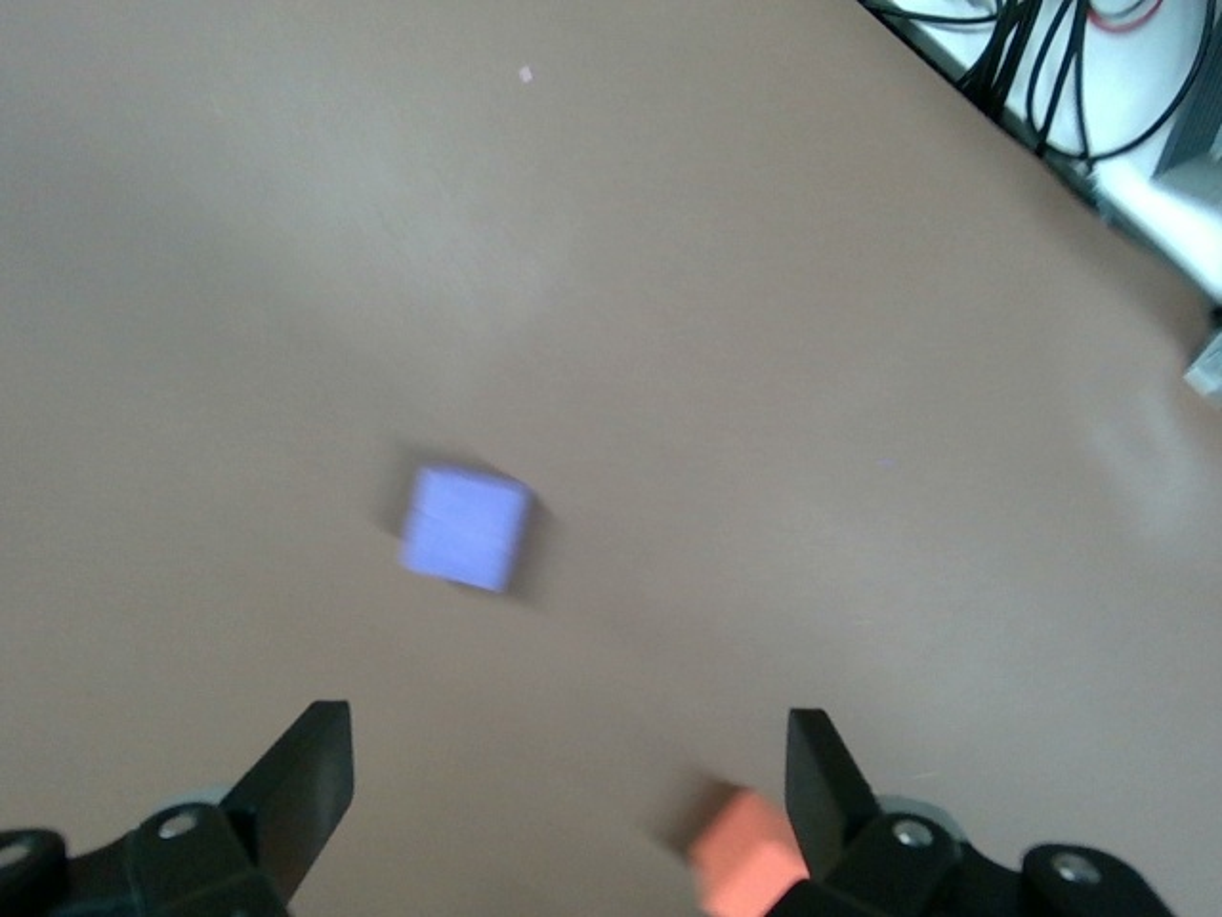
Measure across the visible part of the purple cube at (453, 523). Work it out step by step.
Real size ≈ 6.9 cm
Endpoints: (409, 512), (520, 540)
Size in pixels = √((520 - 409)² + (540 - 512)²) = 114 px
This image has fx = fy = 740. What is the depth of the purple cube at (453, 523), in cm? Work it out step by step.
Depth = focal length · real size / size in pixels = 740 · 6.9 / 114 = 44.8 cm
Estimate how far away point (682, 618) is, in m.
0.516
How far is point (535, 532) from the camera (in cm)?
51.0
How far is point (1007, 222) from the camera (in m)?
0.507
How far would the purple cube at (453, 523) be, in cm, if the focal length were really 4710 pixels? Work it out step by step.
Depth = focal length · real size / size in pixels = 4710 · 6.9 / 114 = 285.1 cm
